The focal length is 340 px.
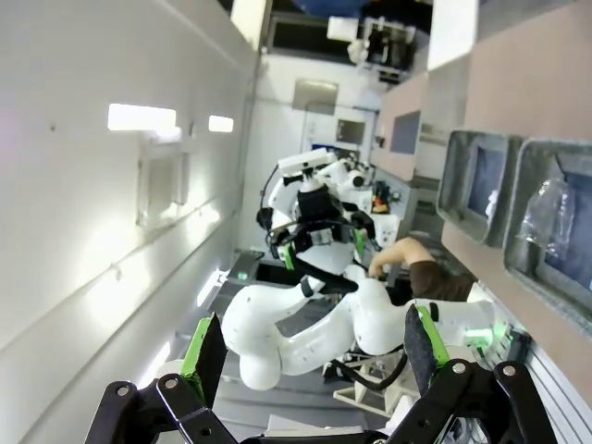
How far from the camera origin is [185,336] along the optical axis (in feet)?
13.04

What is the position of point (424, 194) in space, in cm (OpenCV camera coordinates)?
(69.9, -19.4, 173.7)

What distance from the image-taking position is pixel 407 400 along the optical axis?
3.365ft

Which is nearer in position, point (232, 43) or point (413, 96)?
point (413, 96)

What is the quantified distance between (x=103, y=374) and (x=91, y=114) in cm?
186.0

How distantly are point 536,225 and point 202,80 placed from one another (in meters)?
3.77

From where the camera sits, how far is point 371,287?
0.86 meters

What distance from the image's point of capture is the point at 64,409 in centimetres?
160.5

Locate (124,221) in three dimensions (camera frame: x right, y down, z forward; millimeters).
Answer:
(-1302, -70, 2375)

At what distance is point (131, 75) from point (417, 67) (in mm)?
3755

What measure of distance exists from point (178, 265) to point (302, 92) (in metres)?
4.04

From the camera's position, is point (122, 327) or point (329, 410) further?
point (329, 410)

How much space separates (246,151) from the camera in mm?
6096

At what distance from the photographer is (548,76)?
456 millimetres

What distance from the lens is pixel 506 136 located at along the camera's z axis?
0.52 metres

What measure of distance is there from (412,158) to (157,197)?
87.87 inches

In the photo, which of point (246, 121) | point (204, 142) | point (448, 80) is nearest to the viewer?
point (448, 80)

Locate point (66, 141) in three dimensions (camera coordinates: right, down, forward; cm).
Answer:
(-128.9, -50.0, 156.1)

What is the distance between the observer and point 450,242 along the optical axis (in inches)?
34.58

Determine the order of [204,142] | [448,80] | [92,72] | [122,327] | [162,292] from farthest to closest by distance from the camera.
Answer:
[204,142] → [162,292] → [122,327] → [92,72] → [448,80]

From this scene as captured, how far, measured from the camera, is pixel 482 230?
26.77 inches

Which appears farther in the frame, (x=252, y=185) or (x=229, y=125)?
(x=252, y=185)

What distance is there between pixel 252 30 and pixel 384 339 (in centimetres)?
594.2
